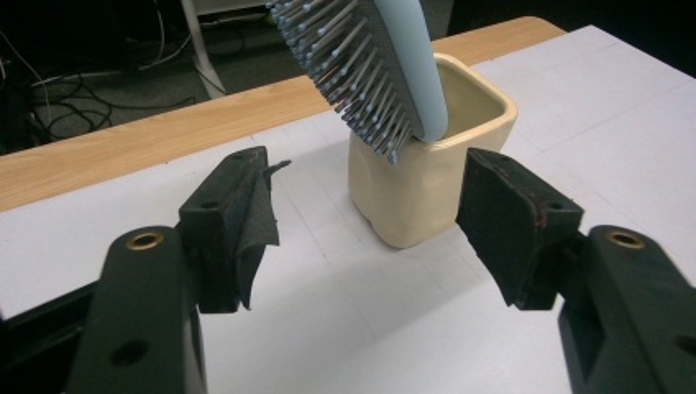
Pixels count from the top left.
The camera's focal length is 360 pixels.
Point to a cream square cup.
(427,176)
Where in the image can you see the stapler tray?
I don't see any stapler tray in this image.
Where in the image do you see the light blue hairbrush, and how far from the camera (in inches)?
(373,63), 5.0 inches
Depth comparison between the spot at pixel (373,143) and the spot at pixel (58,68): which is farther?
It would be the spot at pixel (58,68).
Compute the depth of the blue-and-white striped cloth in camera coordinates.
I'd need a view that shows the blue-and-white striped cloth, and this one doesn't.
